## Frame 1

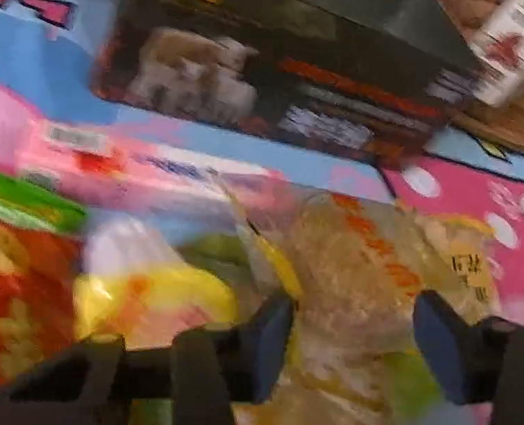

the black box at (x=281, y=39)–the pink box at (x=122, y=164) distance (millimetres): 91
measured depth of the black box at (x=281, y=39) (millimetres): 222
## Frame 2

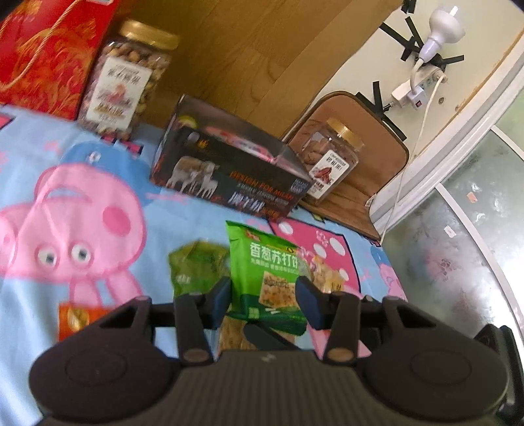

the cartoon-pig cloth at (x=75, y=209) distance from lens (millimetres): 165
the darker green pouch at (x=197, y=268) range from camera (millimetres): 203
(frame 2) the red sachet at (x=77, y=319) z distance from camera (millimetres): 118
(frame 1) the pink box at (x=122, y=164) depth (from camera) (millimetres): 190
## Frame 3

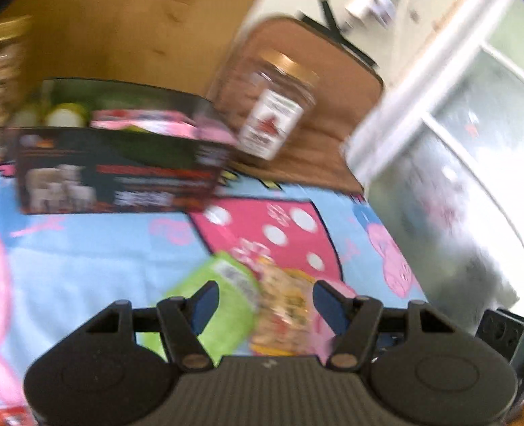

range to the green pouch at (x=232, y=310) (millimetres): 180
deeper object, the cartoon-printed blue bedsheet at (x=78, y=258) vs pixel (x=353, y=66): pixel (x=353, y=66)
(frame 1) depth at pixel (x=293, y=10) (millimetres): 211
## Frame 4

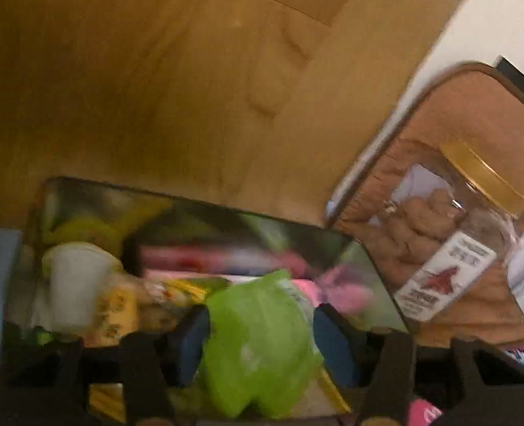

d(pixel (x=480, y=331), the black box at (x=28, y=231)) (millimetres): 438
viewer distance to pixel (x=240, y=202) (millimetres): 330
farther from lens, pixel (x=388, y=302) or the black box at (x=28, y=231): pixel (x=388, y=302)
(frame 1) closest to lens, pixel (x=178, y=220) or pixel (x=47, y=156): pixel (x=47, y=156)
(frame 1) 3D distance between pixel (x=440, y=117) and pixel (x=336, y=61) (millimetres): 79
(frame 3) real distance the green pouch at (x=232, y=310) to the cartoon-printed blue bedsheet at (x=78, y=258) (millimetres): 127
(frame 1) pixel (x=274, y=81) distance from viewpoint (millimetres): 240
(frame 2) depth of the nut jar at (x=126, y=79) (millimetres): 206
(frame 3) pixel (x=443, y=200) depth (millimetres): 437
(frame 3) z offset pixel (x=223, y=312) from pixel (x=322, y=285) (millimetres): 51
